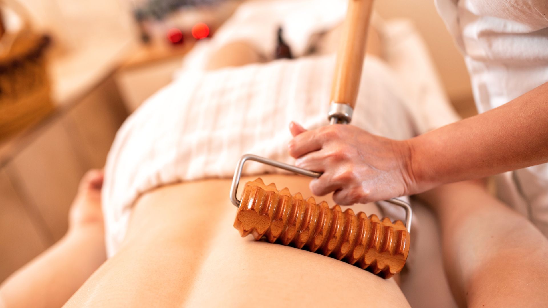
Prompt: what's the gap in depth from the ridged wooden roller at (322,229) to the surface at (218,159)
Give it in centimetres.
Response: approximately 19.5 centimetres

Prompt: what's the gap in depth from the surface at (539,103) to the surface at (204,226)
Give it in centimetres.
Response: approximately 9.8 centimetres

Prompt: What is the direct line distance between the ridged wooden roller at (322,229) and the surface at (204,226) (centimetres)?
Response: approximately 15.3 centimetres

